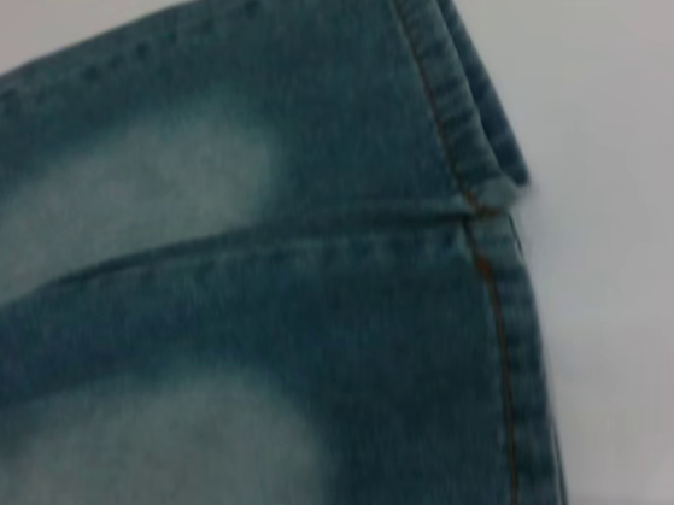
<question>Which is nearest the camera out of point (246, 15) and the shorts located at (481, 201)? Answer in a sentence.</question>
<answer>Pretty sure it's the shorts located at (481, 201).</answer>
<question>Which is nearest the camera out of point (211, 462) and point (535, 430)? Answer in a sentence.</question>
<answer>Pretty sure it's point (535, 430).</answer>
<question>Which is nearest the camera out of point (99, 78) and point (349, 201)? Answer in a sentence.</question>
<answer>Pretty sure it's point (349, 201).</answer>
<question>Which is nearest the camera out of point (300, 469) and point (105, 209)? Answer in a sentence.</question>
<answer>Pretty sure it's point (300, 469).</answer>
